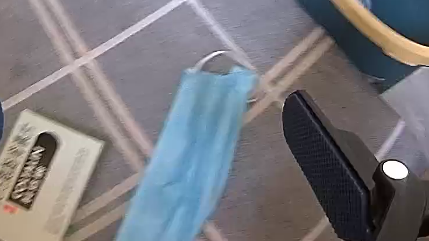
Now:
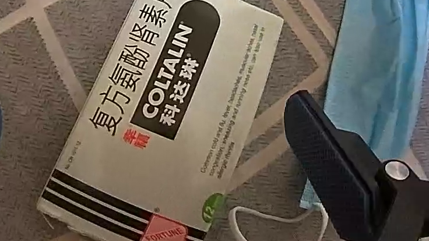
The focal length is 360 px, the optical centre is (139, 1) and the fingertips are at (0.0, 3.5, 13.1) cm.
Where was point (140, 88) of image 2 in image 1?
[12, 182]
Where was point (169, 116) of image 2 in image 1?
[27, 198]
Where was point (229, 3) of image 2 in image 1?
[68, 134]
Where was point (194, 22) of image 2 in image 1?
[45, 145]
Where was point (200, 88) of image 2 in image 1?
[46, 183]
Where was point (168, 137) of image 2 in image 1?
[26, 209]
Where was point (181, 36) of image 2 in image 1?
[37, 153]
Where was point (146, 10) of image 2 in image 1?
[17, 137]
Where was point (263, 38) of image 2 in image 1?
[87, 156]
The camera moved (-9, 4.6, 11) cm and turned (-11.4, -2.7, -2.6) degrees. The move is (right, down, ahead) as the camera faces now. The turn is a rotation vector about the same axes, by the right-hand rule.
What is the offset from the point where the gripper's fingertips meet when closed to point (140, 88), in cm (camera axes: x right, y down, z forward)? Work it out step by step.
In image 1: (12, 182)
Lens distortion: too large to triangulate
Depth by eye ≈ 15.1 cm
Right of the camera ≈ 0.0 cm
Down from the camera ≈ 3.8 cm
Offset = (right, down, depth) - fingertips = (0.0, 3.8, 15.1) - (0.0, 3.5, 13.1) = (0.0, 0.3, 2.0) cm
If I closed now, would that point be between the fingertips? no
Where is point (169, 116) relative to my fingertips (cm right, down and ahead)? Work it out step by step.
In image 1: (27, 198)
Lens distortion: too large to triangulate
Depth by eye ≈ 14.6 cm
Right of the camera ≈ 1.3 cm
Down from the camera ≈ 4.9 cm
Offset = (right, down, depth) - fingertips = (1.3, 4.9, 14.6) - (0.0, 3.5, 13.1) = (1.3, 1.4, 1.5) cm
If I closed now, would that point be between the fingertips? maybe
